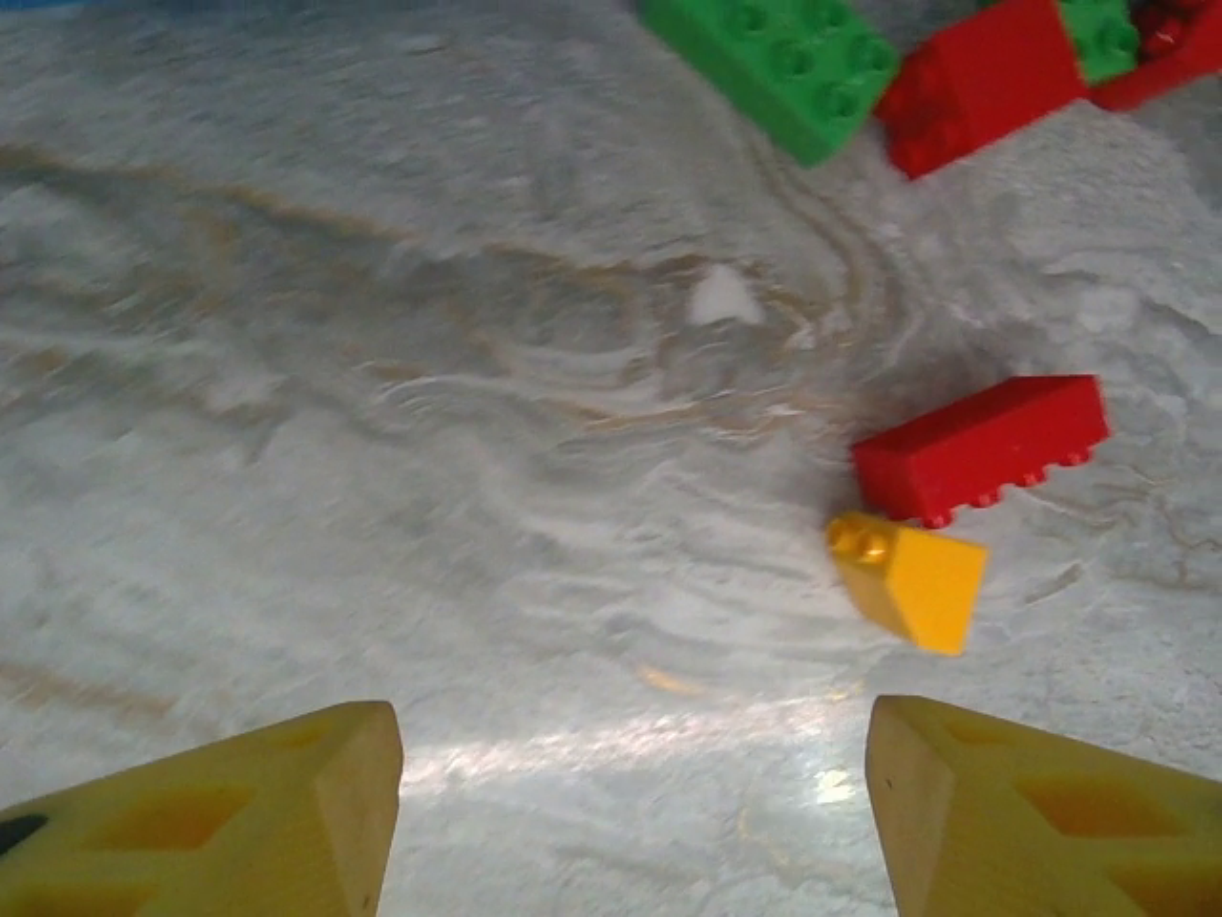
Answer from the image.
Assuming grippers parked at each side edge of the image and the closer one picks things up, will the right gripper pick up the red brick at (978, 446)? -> yes
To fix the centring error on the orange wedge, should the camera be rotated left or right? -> right
